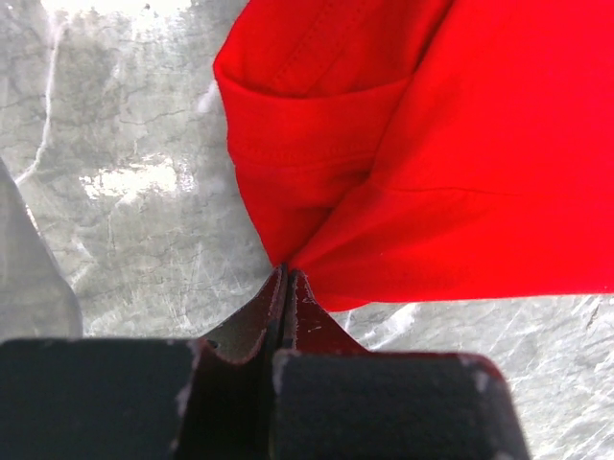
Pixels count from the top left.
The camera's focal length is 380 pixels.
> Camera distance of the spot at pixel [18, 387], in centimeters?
3.1 centimeters
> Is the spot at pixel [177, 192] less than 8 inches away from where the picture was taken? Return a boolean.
true
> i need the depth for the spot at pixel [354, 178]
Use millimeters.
142 millimeters
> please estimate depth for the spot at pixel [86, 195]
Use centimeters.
13.1 centimeters
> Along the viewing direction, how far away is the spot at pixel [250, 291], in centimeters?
16.2 centimeters
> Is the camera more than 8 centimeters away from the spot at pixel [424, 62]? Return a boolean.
true
